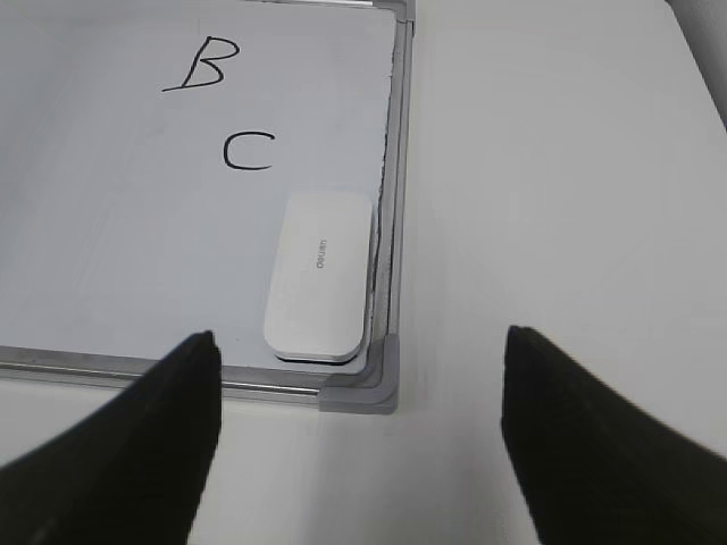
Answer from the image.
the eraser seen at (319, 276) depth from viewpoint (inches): 14.2
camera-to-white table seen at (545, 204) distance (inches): 17.2
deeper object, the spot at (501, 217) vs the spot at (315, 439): spot at (501, 217)
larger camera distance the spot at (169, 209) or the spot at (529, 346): spot at (169, 209)
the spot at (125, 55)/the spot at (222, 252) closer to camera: spot at (222, 252)
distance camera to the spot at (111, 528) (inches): 2.7
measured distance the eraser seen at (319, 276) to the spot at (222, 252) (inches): 3.2
